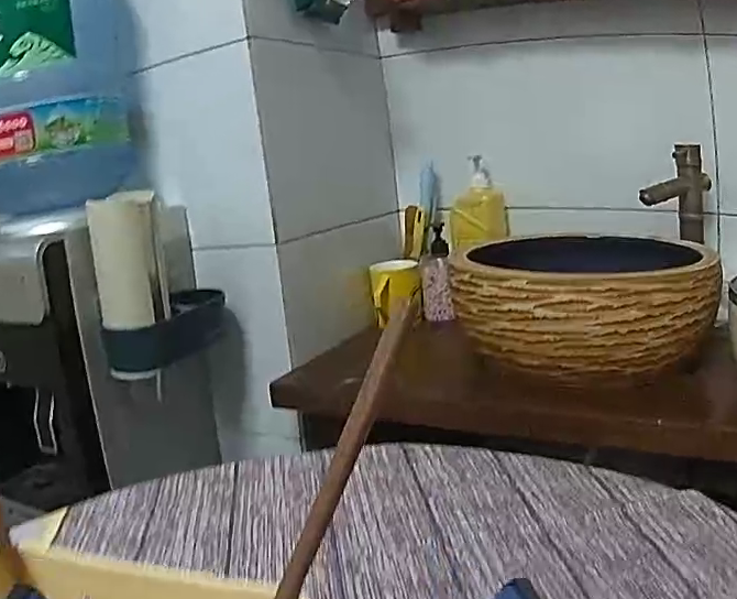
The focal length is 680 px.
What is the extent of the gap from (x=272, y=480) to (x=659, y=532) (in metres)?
0.354

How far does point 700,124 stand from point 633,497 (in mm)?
725

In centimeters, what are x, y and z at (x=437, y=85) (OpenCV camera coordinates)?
(13.2, -39.1, 119.2)

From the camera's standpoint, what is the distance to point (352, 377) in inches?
36.41

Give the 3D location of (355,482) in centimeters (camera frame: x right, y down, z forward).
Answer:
(-1.0, 16.7, 60.4)

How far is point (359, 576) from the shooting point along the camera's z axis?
0.459 m

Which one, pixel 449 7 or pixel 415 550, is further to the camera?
pixel 449 7

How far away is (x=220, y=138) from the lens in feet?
3.094

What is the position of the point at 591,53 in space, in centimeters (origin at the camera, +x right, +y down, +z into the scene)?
(38.3, -42.3, 105.5)

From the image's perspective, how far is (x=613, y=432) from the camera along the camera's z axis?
0.703 meters

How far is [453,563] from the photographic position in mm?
469

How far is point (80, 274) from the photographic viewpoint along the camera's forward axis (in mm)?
815

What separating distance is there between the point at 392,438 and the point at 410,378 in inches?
3.25

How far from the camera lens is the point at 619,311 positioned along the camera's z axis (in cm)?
72.9

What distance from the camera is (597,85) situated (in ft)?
3.484

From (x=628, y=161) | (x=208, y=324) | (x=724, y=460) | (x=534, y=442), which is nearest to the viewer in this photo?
(x=724, y=460)

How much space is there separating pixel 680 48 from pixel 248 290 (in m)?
0.807

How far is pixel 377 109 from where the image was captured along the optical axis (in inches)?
47.81

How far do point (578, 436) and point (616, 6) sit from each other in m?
0.732

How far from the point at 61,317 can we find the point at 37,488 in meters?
0.365

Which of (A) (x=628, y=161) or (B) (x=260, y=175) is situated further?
(A) (x=628, y=161)

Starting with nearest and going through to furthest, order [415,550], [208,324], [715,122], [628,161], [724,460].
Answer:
[415,550]
[724,460]
[208,324]
[715,122]
[628,161]

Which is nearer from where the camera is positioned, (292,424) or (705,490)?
(705,490)
